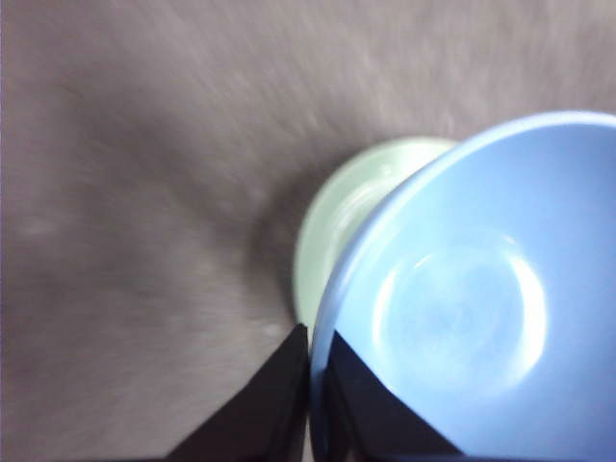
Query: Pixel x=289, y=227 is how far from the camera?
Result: Approximately 29.2 centimeters.
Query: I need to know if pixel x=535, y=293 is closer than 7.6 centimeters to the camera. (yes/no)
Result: No.
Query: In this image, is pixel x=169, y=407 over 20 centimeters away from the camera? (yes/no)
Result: Yes.
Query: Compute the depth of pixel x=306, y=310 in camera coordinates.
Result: Approximately 26.3 centimeters.
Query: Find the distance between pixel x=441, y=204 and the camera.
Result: Approximately 14.5 centimeters.
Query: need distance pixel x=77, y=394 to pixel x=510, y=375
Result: Approximately 21.3 centimeters.
